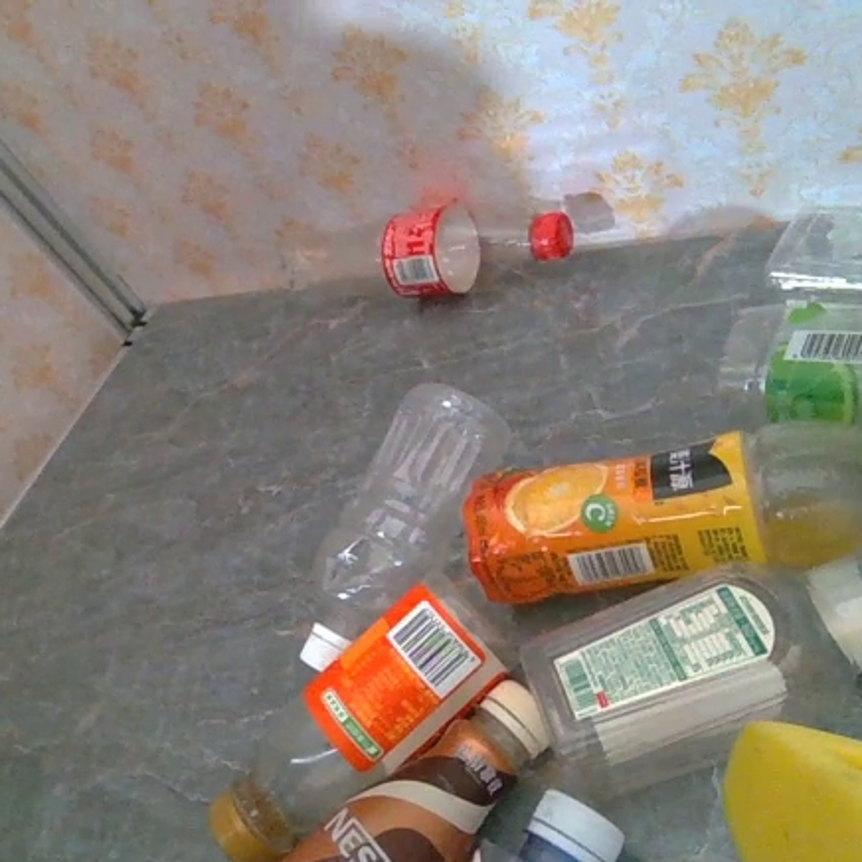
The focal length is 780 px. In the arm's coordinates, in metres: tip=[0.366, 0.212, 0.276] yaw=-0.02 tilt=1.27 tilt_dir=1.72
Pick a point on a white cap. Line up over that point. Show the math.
White cap: at (570, 825)
Spot straight below the gripper: below the image
Offset right in the image ≈ -0.023 m
Offset up in the image ≈ 0.063 m
Image right, in the arm's axes = (cos(yaw), sin(yaw)) = (cos(-0.02), sin(-0.02)) = (1.000, -0.020)
Image up, in the arm's axes = (-sin(yaw), cos(yaw)) = (0.020, 1.000)
Move = offset right · image right + offset up · image up = -0.023 · (1.000, -0.020) + 0.063 · (0.020, 1.000) = (-0.022, 0.063) m
Goal = tip + move = (0.366, 0.212) + (-0.022, 0.063) = (0.344, 0.275) m
Distance to move = √((-0.022)² + 0.063²) = 0.067 m
Lined up already (within 0.02 m)? 0.067 ≥ 0.02, so no
